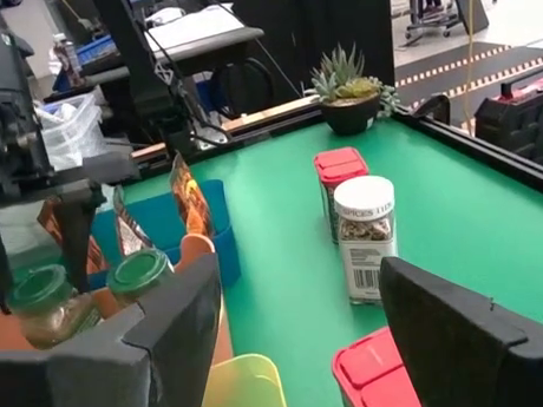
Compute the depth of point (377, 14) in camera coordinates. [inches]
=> 84.7
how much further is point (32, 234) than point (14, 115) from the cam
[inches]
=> 10.0
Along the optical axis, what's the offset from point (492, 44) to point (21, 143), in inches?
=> -151.9
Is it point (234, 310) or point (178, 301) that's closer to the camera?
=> point (178, 301)
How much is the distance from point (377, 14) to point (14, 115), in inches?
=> 89.6
